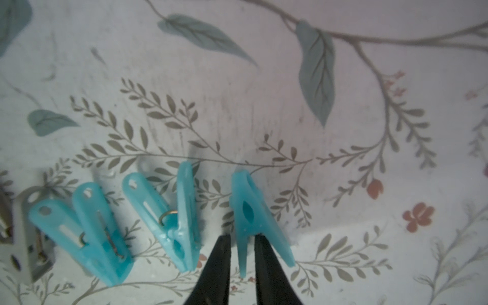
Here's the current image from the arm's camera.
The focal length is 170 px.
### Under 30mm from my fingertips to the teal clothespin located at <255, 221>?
Yep

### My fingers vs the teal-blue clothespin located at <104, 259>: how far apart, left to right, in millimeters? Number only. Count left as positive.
+73

